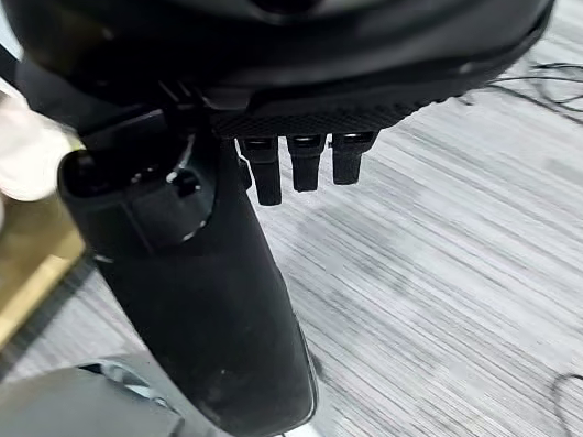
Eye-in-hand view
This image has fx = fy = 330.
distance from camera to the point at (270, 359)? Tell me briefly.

8.3 cm, roughly.

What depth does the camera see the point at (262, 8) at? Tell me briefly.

About 4.2 cm from the camera.

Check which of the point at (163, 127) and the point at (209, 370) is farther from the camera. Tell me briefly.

I think the point at (209, 370).

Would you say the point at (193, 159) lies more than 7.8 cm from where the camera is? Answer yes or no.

no

